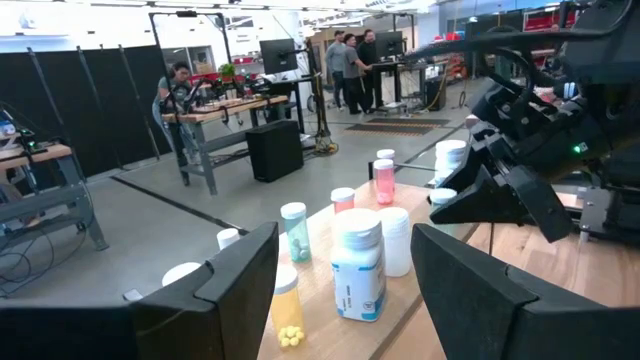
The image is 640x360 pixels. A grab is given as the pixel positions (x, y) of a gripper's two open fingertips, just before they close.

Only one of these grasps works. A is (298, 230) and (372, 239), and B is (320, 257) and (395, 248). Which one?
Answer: B

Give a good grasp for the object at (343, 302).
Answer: [[319, 256], [398, 250]]

